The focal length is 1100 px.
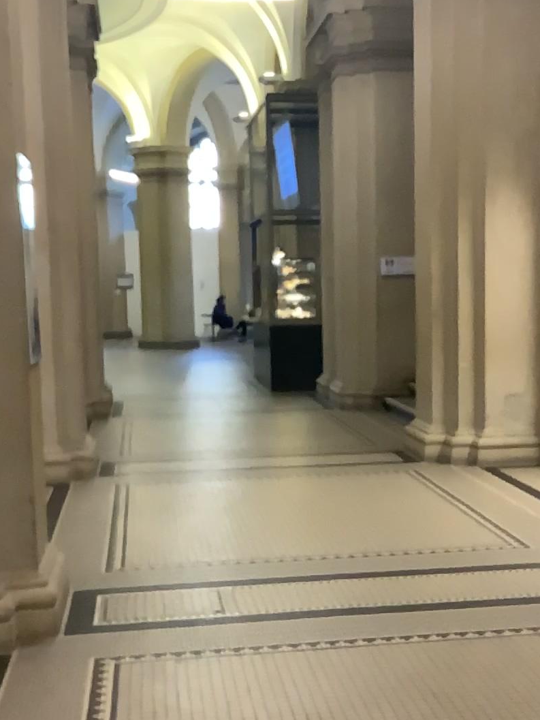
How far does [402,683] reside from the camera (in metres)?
4.06

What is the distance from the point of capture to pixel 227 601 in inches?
196

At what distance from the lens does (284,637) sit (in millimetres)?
4609

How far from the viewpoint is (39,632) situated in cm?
473

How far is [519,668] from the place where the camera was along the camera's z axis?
13.7ft
